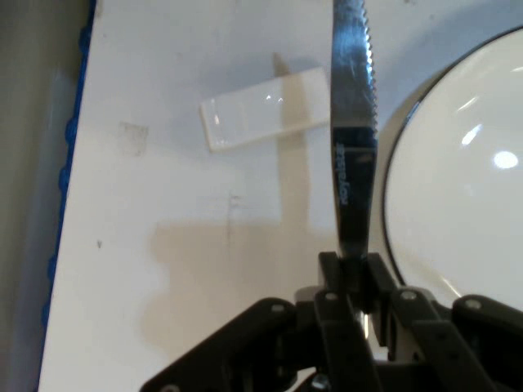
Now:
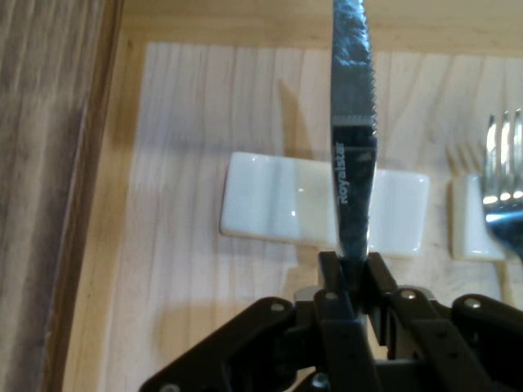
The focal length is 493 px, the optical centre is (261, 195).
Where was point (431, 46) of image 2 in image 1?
out of view
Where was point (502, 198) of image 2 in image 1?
out of view
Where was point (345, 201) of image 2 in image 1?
moved
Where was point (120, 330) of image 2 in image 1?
out of view
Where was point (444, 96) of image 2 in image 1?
out of view
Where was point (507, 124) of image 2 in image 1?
out of view
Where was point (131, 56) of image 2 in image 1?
out of view
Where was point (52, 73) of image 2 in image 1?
out of view
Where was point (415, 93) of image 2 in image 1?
out of view
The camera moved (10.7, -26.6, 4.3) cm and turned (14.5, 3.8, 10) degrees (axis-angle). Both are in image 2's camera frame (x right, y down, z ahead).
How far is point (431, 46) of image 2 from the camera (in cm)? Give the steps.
Match in image 1: out of view, so can't triangulate
Depth by eye ≈ 28.0 cm
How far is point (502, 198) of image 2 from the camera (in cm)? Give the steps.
Match in image 1: out of view, so can't triangulate
Depth by eye ≈ 23.5 cm
